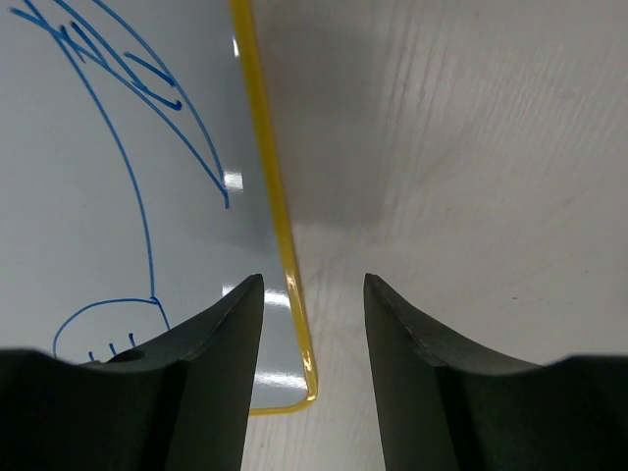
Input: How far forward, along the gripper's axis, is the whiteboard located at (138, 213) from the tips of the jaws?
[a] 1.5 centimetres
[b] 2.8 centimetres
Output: [b]
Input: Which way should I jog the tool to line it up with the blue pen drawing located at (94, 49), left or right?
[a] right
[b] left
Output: [b]
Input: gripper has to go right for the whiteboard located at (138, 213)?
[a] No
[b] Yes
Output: [a]
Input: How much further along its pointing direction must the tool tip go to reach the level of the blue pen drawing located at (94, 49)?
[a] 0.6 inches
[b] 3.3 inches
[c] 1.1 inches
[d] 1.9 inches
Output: [d]
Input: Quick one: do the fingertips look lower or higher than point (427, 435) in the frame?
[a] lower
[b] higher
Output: [b]
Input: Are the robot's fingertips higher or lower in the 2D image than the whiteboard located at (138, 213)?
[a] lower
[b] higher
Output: [a]
